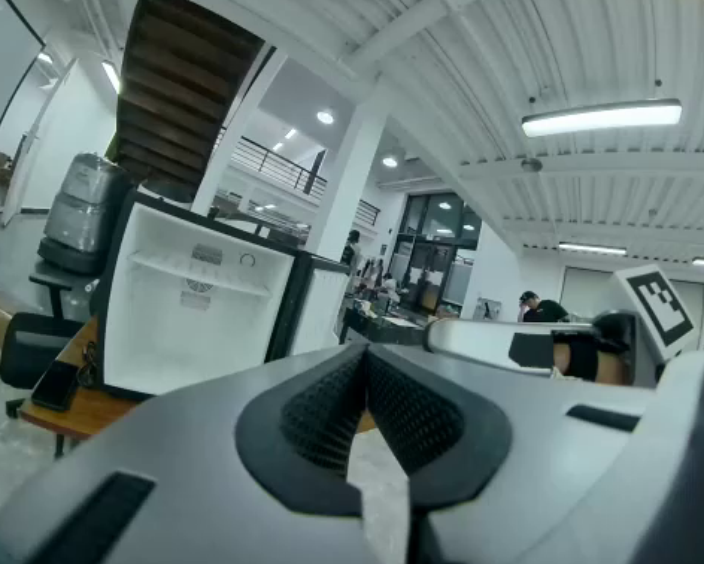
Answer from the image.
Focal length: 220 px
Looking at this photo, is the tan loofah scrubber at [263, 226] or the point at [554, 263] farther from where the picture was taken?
not in frame
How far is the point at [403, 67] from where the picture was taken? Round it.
4 feet
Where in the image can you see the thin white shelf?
[193, 275]
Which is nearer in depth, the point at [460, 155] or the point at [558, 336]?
the point at [558, 336]
